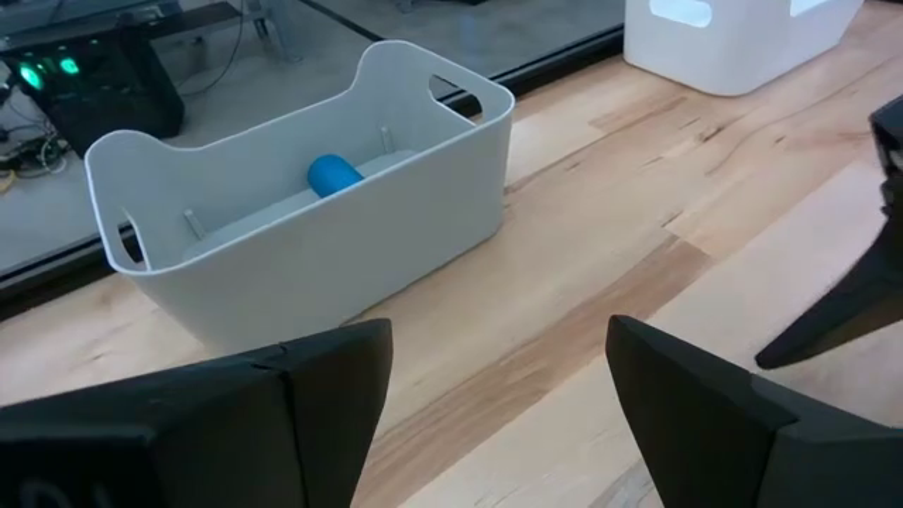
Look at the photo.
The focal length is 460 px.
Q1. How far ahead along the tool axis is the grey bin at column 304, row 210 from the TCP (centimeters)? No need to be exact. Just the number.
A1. 8

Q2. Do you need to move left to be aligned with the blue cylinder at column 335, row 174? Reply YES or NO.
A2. YES

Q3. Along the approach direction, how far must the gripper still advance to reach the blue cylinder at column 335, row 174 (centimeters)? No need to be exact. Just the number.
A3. 21

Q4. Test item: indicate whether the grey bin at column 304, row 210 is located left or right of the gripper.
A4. left

